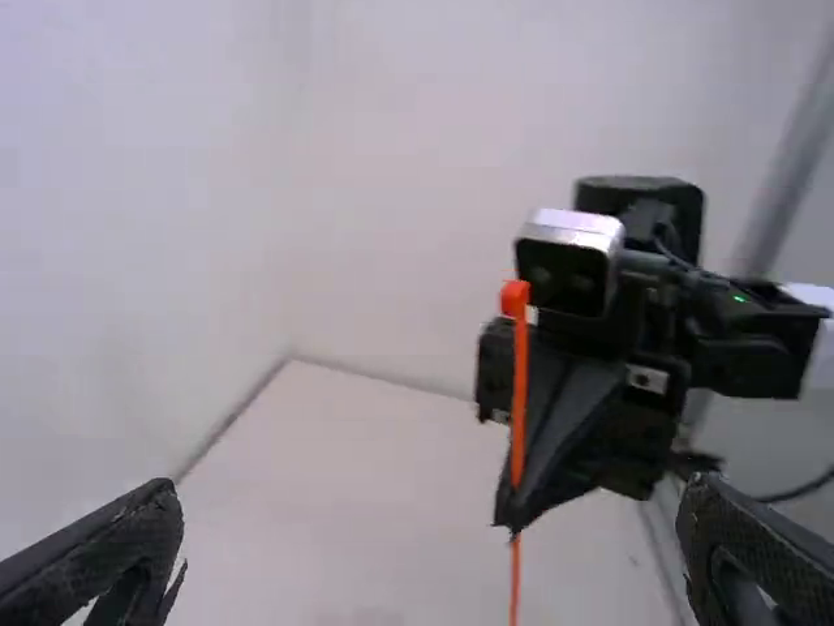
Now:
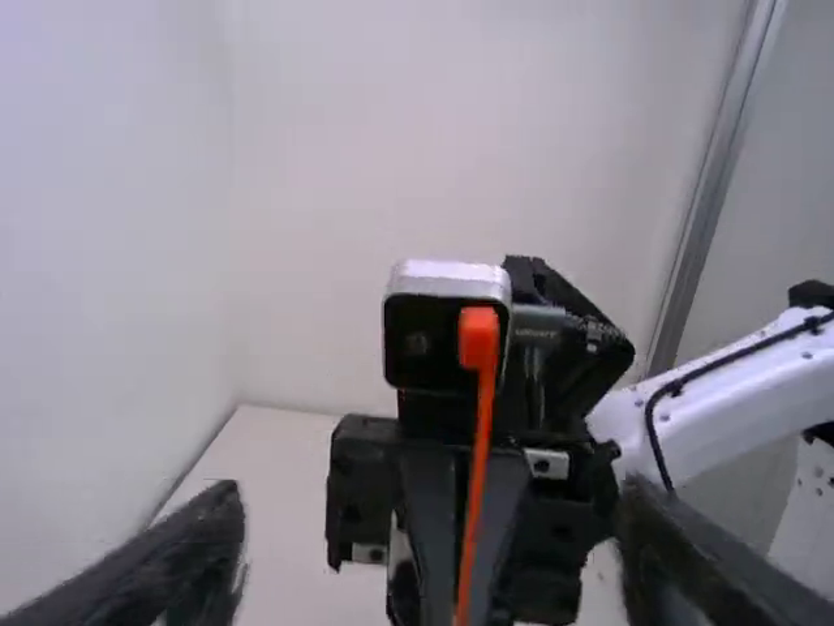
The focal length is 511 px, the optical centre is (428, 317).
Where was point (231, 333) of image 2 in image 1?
[288, 288]
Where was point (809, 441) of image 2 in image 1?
out of view
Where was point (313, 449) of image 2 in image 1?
[357, 408]
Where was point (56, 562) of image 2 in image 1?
[121, 478]
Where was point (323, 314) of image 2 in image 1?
[379, 278]
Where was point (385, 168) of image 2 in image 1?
[453, 135]
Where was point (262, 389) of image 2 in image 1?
[312, 346]
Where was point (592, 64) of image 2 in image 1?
[680, 38]
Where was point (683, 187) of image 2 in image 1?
[764, 175]
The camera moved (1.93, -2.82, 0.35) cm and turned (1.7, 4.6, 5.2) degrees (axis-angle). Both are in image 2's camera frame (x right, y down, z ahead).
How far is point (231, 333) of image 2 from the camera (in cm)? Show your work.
Match in image 1: (288, 288)
Lens distortion: small
Without the rotation = (288, 288) rotated by (-1.7, -4.6, -5.2) degrees = (242, 318)
Disparity in y = 318 − 333 = -15 px
Pixels from centre = 318 − 317 = 1 px
Depth = (focal length × move down − pixels from centre × move ahead) ÷ disparity = (511 × (-2.82) − 1 × 0.35) ÷ (-15) = (-1441.02 − 0.35) ÷ (-15) = -1441.37 ÷ (-15) = 96.1 cm
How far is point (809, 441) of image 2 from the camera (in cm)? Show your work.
Match in image 1: out of view, so can't triangulate
Estimated depth ≈ 38.0 cm
